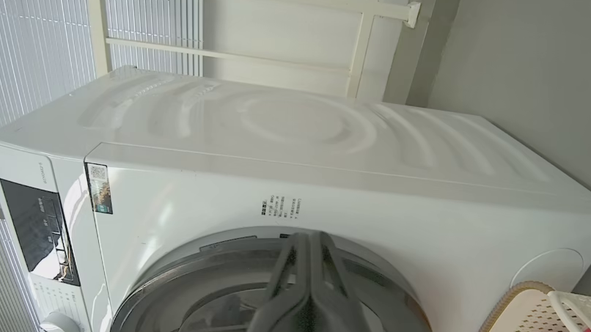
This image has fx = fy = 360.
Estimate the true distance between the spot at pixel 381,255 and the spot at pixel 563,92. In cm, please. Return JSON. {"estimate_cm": 49.1}
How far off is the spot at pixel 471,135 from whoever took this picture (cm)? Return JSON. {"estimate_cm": 75.6}
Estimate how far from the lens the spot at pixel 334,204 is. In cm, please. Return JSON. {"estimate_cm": 46.2}
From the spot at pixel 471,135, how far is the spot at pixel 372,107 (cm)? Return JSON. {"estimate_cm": 22.8}
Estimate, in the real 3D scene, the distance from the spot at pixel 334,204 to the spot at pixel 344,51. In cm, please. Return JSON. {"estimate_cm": 112.8}
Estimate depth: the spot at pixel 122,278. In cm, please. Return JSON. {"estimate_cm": 50.7}
